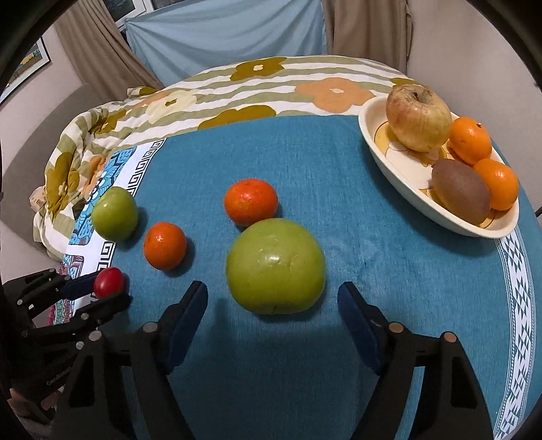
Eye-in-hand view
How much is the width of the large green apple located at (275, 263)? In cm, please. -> 5.1
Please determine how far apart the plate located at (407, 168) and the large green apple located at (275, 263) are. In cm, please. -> 15.8
